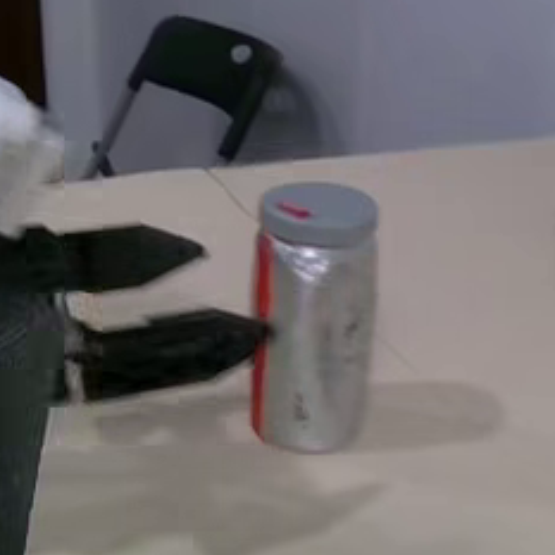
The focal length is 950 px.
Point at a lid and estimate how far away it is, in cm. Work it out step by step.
Pixel: (301, 213)
Edges: (260, 215), (377, 215)
Apparent span = 377 - 260 = 117 px
Physical span ≈ 4.8 cm
Distance = focal length * physical span / apparent span = 950 * 4.8 / 117 = 39.0 cm
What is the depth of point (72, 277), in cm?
36.3
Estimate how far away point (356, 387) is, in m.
0.409
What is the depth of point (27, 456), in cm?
8.9
